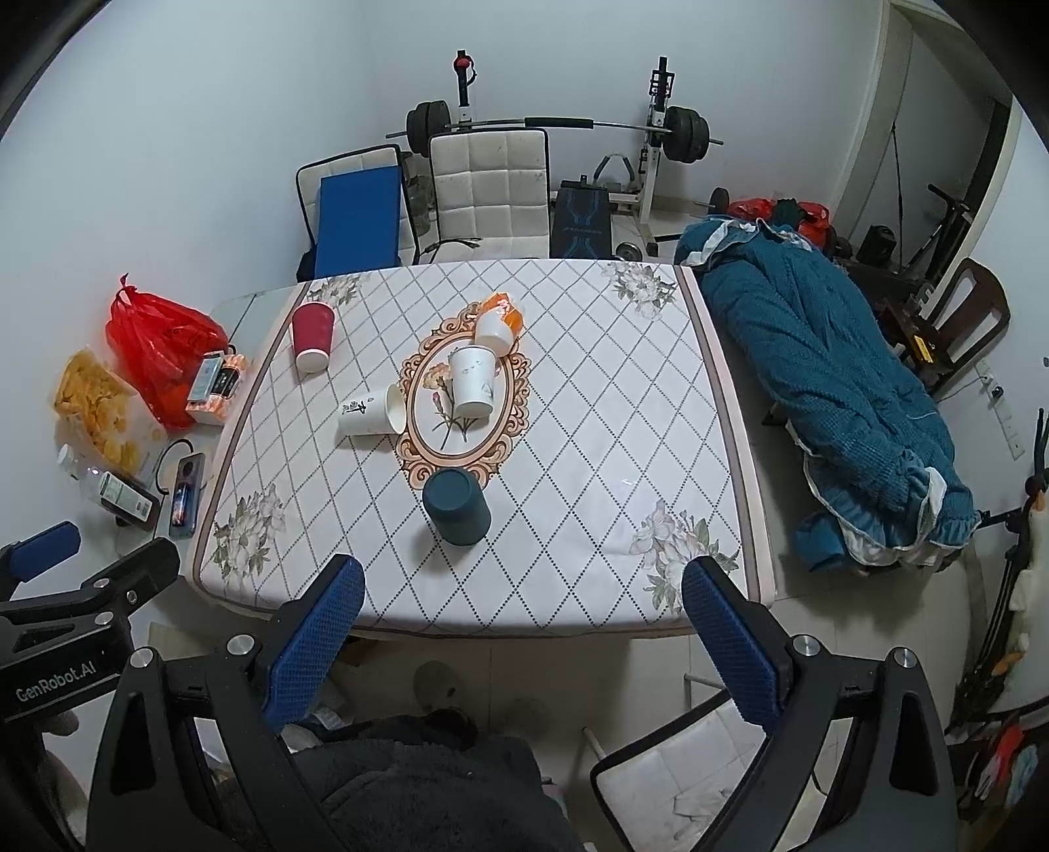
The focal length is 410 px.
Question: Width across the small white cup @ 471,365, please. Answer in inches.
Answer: Approximately 2.3 in

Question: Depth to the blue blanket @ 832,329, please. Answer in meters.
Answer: Approximately 1.124 m

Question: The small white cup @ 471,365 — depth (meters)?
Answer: Approximately 0.559 m

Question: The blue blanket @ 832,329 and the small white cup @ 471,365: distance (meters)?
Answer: Approximately 1.381 m

